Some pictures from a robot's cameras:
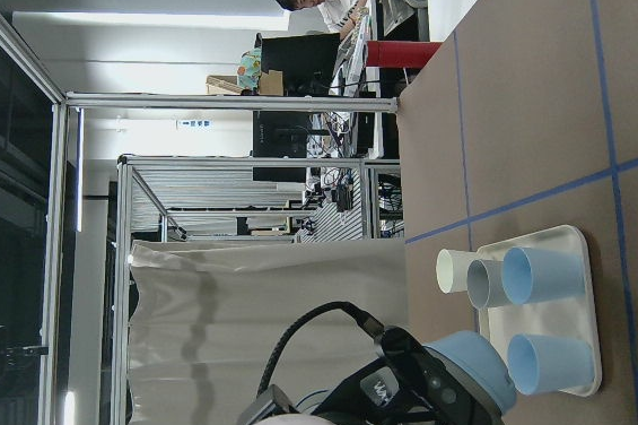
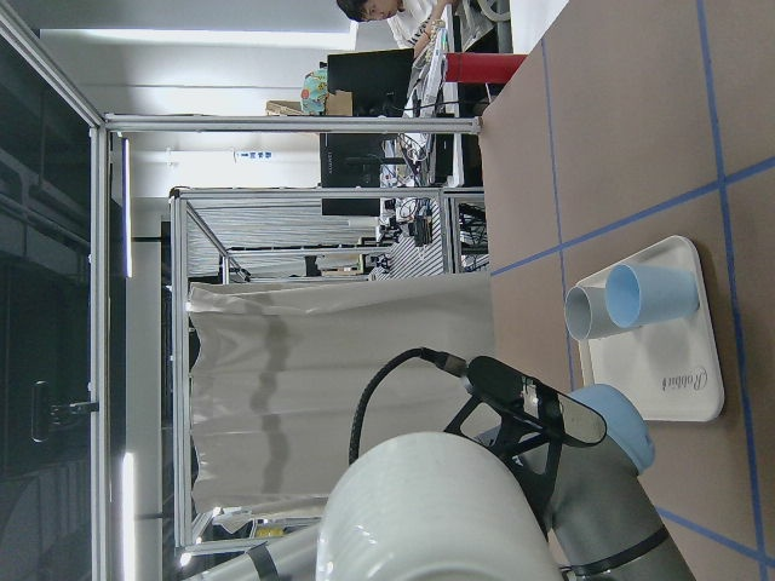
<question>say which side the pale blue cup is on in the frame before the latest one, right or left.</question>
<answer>right</answer>
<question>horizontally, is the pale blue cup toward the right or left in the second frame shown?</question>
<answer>right</answer>
